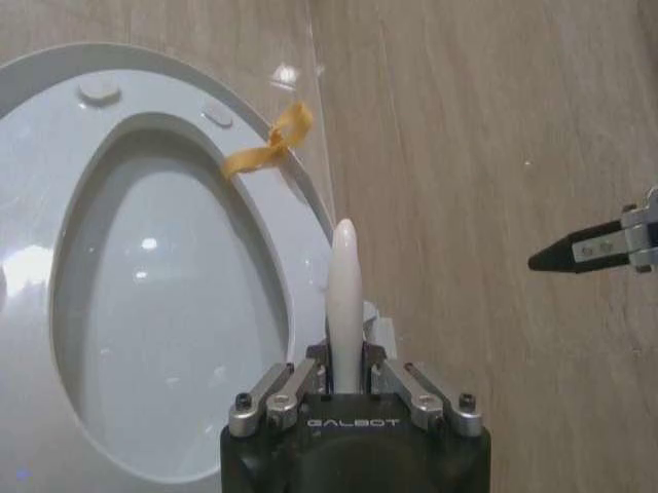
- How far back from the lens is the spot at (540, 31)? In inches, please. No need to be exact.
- 21 in.
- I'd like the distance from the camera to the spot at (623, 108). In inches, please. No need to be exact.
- 17 in.
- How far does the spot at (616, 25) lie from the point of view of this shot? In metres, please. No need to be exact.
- 0.45 m.
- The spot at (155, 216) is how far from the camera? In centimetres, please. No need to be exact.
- 38 cm.
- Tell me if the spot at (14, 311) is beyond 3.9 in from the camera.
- Yes.
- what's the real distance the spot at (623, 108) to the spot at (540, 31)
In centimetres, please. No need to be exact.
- 16 cm.
